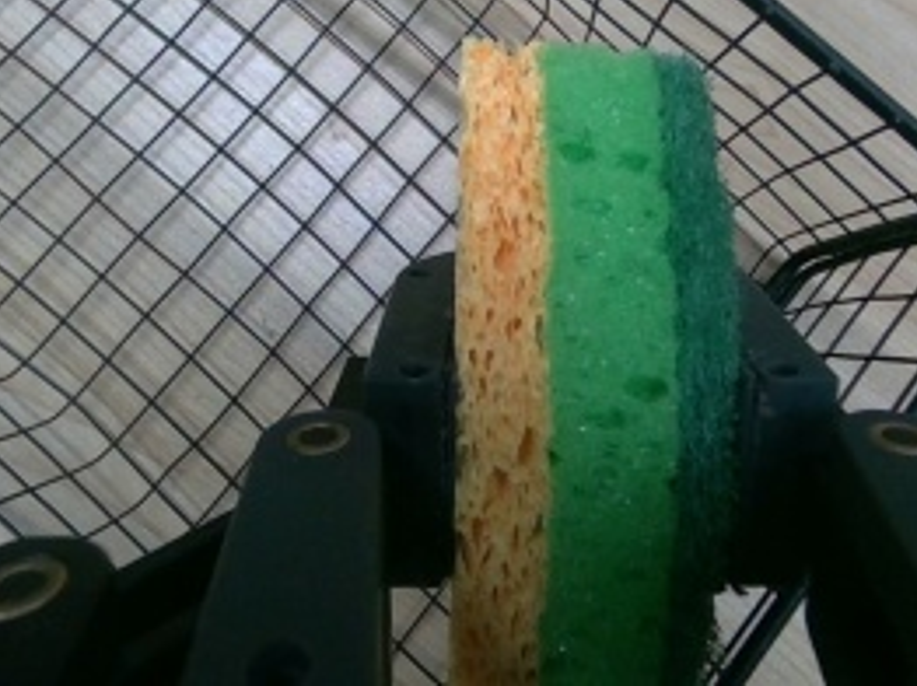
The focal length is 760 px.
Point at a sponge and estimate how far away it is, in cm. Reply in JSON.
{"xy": [600, 351], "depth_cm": 7.1}
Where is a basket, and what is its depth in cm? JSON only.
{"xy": [110, 57], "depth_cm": 17.8}
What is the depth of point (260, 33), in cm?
18.3
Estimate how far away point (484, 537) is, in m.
0.072
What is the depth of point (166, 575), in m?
0.065
